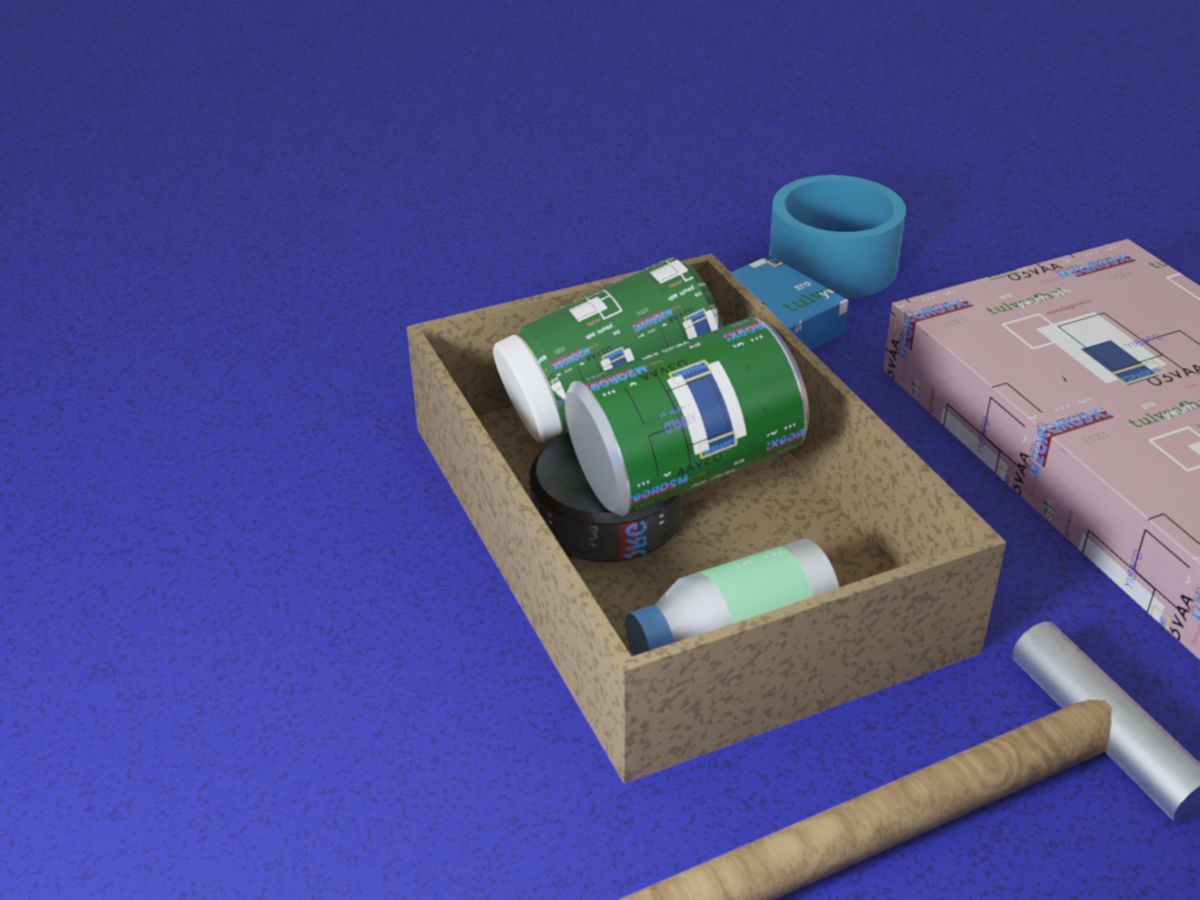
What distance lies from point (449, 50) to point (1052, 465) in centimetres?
78.5

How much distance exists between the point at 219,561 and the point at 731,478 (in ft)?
0.961

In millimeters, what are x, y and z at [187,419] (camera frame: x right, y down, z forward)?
(-256, -19, 888)

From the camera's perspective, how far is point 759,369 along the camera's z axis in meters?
0.725

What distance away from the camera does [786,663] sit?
661 mm

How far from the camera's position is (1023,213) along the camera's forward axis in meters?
1.089

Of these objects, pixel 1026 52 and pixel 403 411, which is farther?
pixel 1026 52

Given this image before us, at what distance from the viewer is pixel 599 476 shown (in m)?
0.740

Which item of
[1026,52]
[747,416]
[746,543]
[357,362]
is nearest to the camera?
[747,416]

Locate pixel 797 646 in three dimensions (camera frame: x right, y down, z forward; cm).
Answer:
(9.1, 9.0, 65.7)

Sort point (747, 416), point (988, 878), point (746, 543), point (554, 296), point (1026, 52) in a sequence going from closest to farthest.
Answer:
point (988, 878) < point (747, 416) < point (746, 543) < point (554, 296) < point (1026, 52)

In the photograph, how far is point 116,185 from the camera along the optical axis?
3.727ft

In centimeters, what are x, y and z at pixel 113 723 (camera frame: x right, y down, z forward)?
(-23.6, 13.2, 69.2)

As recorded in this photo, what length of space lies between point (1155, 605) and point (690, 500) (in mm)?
254

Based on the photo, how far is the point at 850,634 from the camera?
2.195 ft

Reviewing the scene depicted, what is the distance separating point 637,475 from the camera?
0.710m

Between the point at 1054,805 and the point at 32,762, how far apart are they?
0.475 m

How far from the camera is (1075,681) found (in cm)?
67.7

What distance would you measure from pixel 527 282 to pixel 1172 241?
477 millimetres

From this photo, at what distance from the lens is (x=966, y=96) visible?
1.258 meters

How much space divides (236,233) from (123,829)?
54.8cm

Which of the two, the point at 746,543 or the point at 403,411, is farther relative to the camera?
the point at 403,411

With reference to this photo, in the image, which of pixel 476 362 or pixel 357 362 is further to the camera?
pixel 357 362
